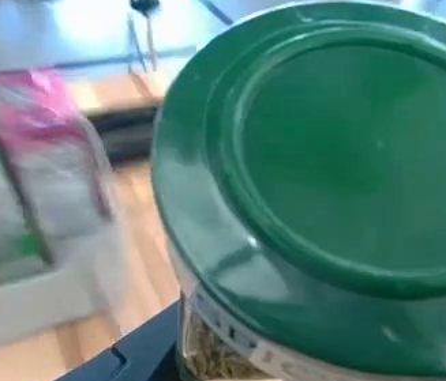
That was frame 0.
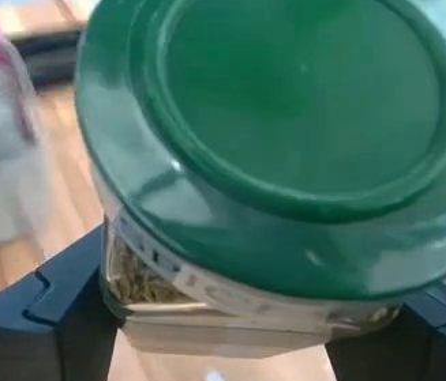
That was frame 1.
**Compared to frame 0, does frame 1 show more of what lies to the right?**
yes

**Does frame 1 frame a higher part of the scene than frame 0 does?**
no

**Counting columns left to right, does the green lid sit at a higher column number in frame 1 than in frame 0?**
no

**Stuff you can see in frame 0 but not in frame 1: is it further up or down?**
up

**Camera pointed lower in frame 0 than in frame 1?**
no

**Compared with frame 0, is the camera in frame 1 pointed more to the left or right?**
right

